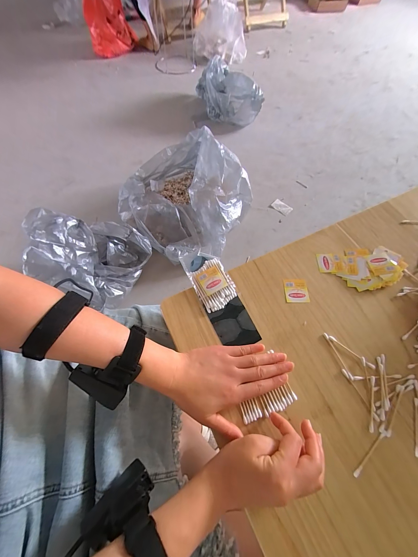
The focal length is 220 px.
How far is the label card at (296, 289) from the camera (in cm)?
38.0
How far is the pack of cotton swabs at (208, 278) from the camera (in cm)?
38.3
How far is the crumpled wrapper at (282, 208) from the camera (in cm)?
115.2
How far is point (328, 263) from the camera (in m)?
0.401
